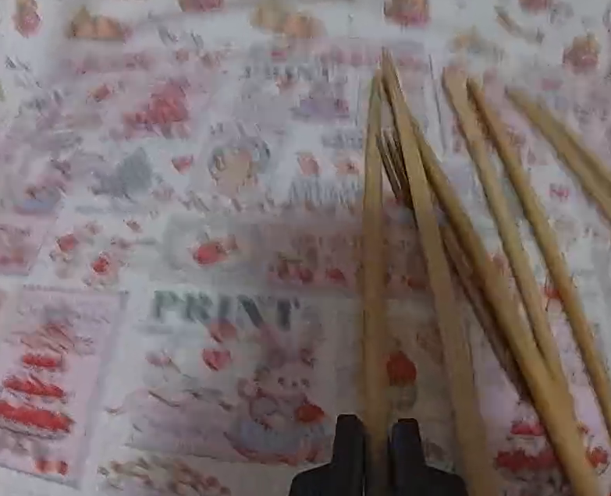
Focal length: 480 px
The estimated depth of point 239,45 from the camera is 299 mm.
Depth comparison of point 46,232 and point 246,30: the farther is point 246,30.
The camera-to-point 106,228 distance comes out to 193 mm.
